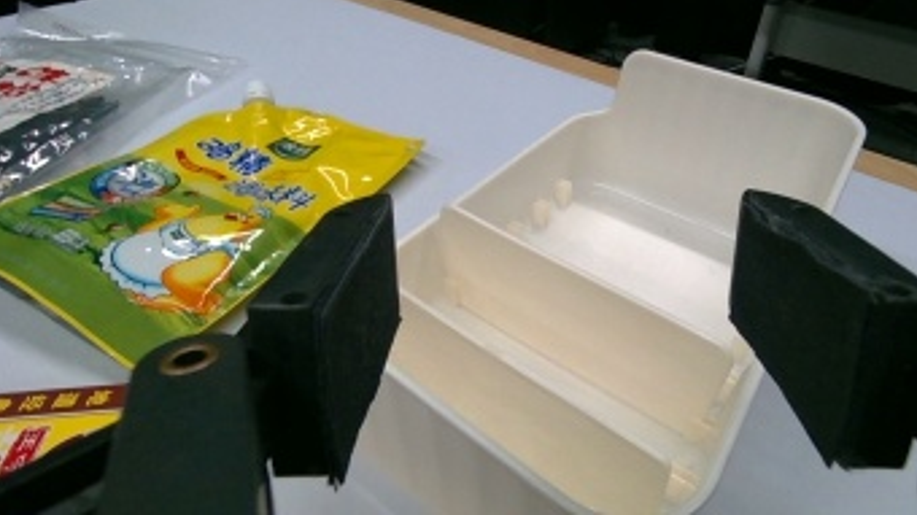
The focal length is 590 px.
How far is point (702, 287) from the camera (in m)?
0.305
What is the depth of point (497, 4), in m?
1.715
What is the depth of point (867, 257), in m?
0.076
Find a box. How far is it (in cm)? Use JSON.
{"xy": [575, 373], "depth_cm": 24.8}
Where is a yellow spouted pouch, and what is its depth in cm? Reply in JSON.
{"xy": [141, 244], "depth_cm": 27.7}
